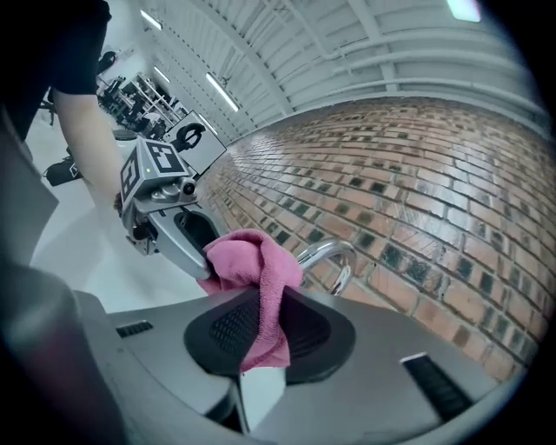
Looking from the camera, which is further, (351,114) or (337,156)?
(351,114)

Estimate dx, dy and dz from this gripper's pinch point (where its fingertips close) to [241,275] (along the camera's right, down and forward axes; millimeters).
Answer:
(-21, -8, -5)

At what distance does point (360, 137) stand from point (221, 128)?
5953 millimetres

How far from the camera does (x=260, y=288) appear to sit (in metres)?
0.098

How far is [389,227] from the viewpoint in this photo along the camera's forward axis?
268 mm

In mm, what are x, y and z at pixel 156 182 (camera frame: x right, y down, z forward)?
(-137, -45, 118)

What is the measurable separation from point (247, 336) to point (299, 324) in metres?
0.042

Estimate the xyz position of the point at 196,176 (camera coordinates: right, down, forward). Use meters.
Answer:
(-1.964, -1.137, 2.915)

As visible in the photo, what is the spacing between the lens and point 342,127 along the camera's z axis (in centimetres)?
66.7

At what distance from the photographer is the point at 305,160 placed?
2.174 feet

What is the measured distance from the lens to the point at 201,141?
243.8cm

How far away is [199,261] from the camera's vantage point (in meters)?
0.119

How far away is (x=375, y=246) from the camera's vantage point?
10.55 inches

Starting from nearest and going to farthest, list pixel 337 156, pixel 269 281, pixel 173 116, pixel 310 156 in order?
pixel 269 281
pixel 337 156
pixel 310 156
pixel 173 116

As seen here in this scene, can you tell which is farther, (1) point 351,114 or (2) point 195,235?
(1) point 351,114

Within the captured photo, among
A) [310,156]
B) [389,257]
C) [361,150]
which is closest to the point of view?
[389,257]

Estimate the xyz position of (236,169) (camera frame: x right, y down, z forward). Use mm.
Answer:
(-401, -538, 1293)

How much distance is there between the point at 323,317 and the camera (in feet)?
0.199

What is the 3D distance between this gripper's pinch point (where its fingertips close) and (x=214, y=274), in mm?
58

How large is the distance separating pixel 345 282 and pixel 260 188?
664mm

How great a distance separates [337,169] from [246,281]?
54.1 centimetres

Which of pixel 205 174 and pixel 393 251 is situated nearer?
pixel 393 251

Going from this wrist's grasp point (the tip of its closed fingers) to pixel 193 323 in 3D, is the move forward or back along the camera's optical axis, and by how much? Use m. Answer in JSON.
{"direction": "back", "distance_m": 0.059}

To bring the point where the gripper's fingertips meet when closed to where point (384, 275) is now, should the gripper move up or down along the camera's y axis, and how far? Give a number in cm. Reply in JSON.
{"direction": "down", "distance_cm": 6.6}

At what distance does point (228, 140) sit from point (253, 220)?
5763 mm

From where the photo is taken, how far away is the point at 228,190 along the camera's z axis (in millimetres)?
1058

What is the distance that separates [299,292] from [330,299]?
0.024 metres
